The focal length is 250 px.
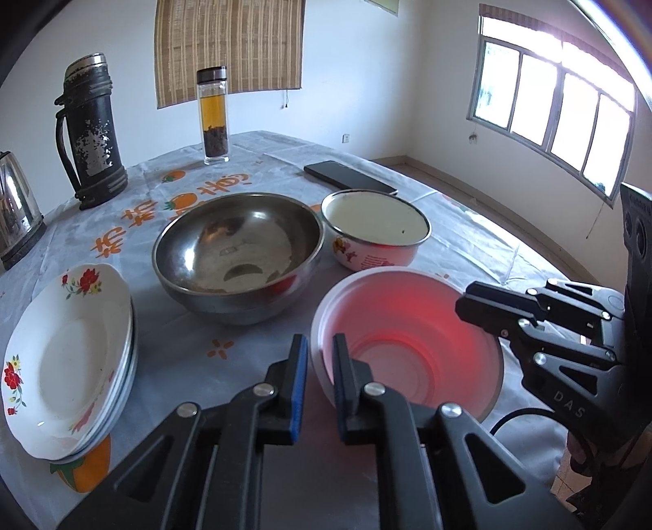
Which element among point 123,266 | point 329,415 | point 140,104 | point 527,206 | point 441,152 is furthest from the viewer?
point 441,152

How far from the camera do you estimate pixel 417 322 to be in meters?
0.17

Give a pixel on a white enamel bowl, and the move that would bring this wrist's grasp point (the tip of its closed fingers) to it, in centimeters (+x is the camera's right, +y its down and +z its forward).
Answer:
[375, 228], offset (6.3, -9.0, 13.6)

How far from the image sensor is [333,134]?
216.2 cm

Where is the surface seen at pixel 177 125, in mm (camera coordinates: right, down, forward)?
(-975, -1061, 1277)

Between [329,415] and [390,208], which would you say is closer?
[329,415]

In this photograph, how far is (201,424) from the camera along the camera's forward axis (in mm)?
63

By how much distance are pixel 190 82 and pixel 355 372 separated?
1.95 metres

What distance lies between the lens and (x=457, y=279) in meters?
0.24

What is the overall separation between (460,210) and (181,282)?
40.8cm

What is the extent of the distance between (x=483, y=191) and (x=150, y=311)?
11.035 ft

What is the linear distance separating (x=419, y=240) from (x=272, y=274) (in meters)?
0.14

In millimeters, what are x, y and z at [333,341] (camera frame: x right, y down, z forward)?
(7, 29, 113)

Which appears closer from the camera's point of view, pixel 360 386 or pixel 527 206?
pixel 360 386

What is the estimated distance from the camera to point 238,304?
138mm

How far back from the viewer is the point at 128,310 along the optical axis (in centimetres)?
12.9

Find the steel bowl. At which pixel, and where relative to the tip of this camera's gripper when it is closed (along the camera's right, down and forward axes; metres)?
[238, 257], offset (-0.069, -0.053, 0.077)

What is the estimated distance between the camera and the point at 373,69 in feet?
6.15

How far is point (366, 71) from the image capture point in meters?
1.86
